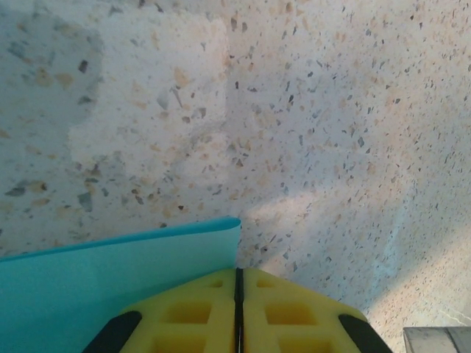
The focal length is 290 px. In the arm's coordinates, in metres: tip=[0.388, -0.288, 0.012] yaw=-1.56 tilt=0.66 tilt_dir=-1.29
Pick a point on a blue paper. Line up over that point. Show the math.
Blue paper: at (61, 293)
Spot straight below the gripper: (235, 278)
Error right in the picture ≈ -0.048 m
Error up in the picture ≈ 0.017 m (as if seen from straight overhead; perspective puts the point's pixel below the landing spot)
Picture right, in the arm's axes = (cos(yaw), sin(yaw)) = (cos(-1.56), sin(-1.56)) = (0.011, -1.000)
Picture up, in the arm's axes = (-sin(yaw), cos(yaw)) = (1.000, 0.011)
Move = error right · picture right + error up · picture up = -0.048 · (0.011, -1.000) + 0.017 · (1.000, 0.011) = (0.016, 0.048) m
Goal = tip + move = (0.388, -0.288) + (0.016, 0.048) = (0.404, -0.240) m
Length of the move = √(0.016² + 0.048²) = 0.051 m
Lined up before moving (within 0.02 m)? 0.051 ≥ 0.02, so no
